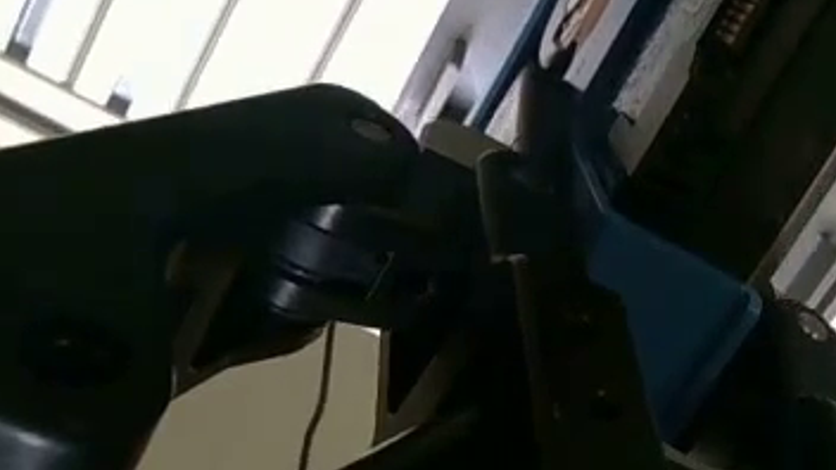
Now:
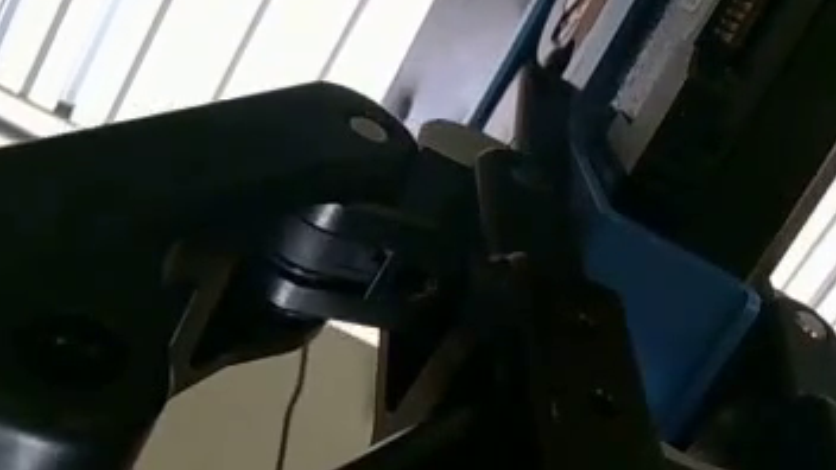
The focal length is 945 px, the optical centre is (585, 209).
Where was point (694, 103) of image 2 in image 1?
moved
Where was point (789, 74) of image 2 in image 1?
moved
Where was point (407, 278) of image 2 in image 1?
on the gripper
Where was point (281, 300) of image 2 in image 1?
on the gripper
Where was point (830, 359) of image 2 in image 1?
on the gripper
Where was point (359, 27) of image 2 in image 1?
out of view
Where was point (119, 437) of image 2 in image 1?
on the gripper
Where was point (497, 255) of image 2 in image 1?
on the gripper
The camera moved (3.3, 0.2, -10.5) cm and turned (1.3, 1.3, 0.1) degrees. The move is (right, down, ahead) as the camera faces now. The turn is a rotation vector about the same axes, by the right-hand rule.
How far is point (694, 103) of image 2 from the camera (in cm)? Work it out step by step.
Match in image 1: it moved, so can't triangulate
Depth ≈ 12.8 cm
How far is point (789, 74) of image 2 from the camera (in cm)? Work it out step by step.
Match in image 1: it moved, so can't triangulate
Depth ≈ 12.7 cm
